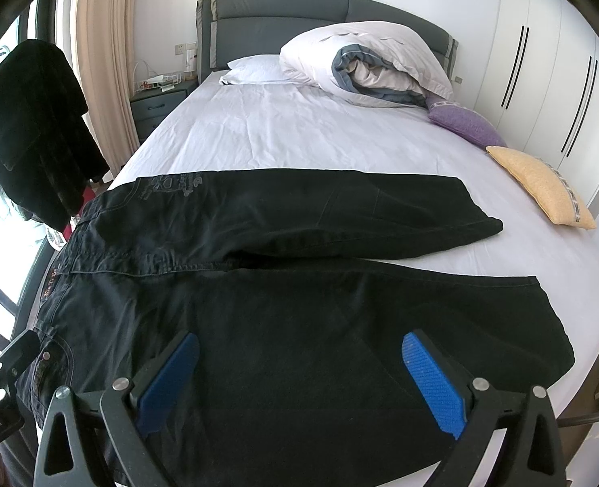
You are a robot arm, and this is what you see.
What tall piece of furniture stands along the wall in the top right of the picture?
A white wardrobe
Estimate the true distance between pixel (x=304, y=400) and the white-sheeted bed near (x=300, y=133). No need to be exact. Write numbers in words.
fifty-four centimetres
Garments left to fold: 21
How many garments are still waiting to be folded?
21 garments
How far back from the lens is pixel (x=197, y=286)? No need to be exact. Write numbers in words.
twenty-four centimetres
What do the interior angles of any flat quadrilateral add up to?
They add up to 360 degrees.
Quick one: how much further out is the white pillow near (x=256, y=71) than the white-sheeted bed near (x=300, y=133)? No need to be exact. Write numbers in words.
fifty-five centimetres
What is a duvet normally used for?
Keeping warm in bed
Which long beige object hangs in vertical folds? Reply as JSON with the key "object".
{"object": "curtain"}
